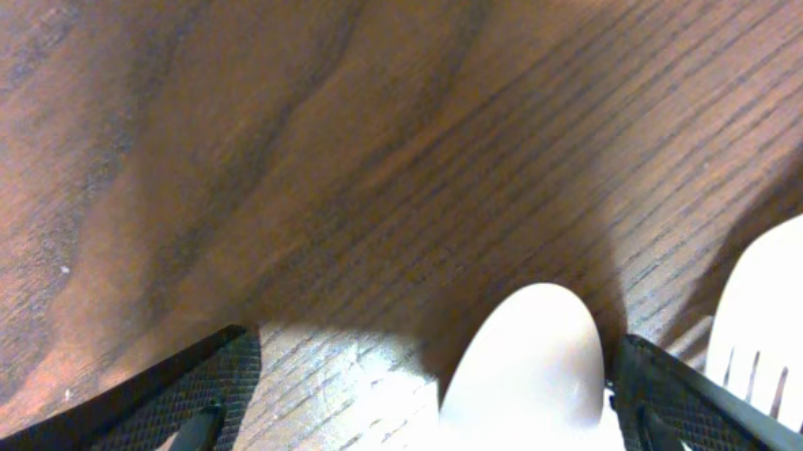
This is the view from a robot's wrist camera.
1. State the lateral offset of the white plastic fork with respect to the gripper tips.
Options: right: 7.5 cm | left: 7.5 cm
right: 7.5 cm
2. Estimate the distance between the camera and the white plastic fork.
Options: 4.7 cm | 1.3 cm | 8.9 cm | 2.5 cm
8.9 cm
